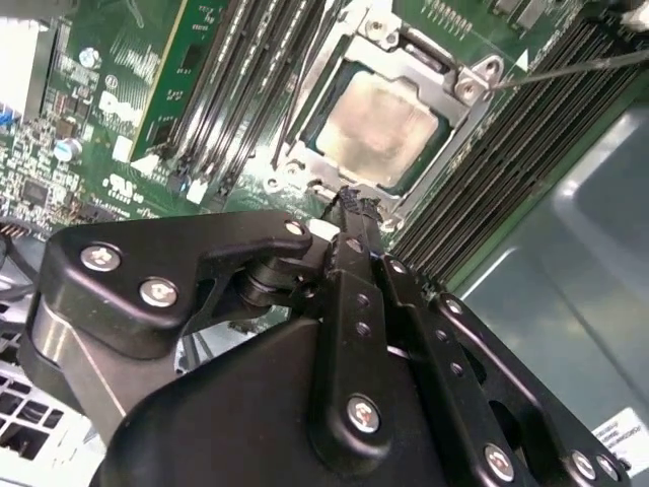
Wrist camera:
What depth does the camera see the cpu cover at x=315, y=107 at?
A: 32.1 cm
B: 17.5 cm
B
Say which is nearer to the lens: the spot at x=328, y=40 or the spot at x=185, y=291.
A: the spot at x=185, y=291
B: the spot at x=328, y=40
A
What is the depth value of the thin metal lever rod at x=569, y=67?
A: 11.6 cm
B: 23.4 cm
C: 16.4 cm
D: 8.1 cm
C
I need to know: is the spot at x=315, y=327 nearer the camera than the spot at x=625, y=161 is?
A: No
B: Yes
B
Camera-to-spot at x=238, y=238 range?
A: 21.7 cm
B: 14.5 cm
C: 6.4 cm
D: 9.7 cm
D
